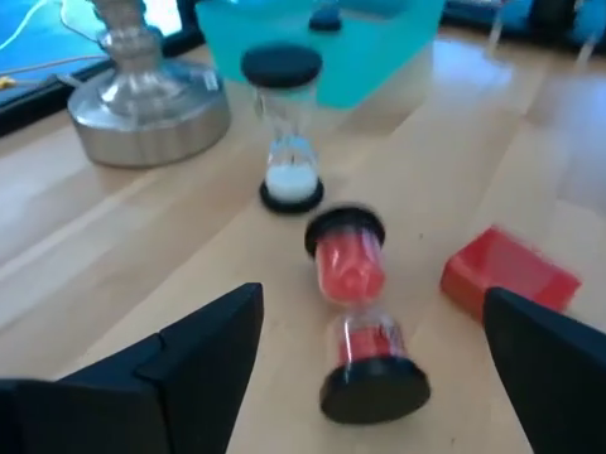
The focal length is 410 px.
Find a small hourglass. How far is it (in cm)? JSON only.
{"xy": [280, 63], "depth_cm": 22.3}
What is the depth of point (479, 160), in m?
0.33
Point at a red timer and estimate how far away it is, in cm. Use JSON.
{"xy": [375, 390], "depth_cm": 16.3}
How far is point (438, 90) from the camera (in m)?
0.42
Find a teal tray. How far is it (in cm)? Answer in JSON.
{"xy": [386, 30], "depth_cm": 38.2}
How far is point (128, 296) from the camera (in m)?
0.23
